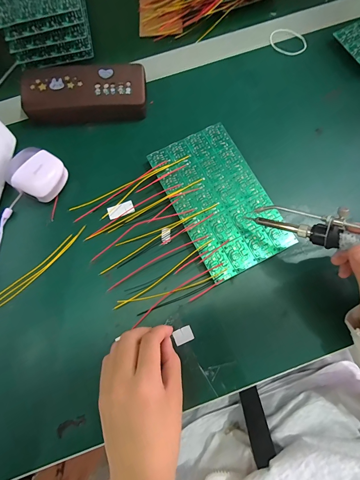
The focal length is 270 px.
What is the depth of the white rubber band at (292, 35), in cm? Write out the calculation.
Edge pixels: (269, 35), (306, 48)
Actual size ~ 5.6 cm
Size in pixels = sqrt((306 - 269)**2 + (48 - 35)**2) = 39 px
Depth = focal length * actual size / size in pixels = 270 * 5.6 / 39 = 38.8 cm
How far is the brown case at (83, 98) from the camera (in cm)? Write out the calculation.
Edge pixels: (20, 97), (146, 93)
Actual size ~ 16.0 cm
Size in pixels = sqrt((146 - 20)**2 + (97 - 93)**2) = 126 px
Depth = focal length * actual size / size in pixels = 270 * 16.0 / 126 = 34.3 cm
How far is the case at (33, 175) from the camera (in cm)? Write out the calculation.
Edge pixels: (10, 161), (64, 186)
Actual size ~ 7.0 cm
Size in pixels = sqrt((64 - 10)**2 + (186 - 161)**2) = 60 px
Depth = focal length * actual size / size in pixels = 270 * 7.0 / 60 = 31.5 cm
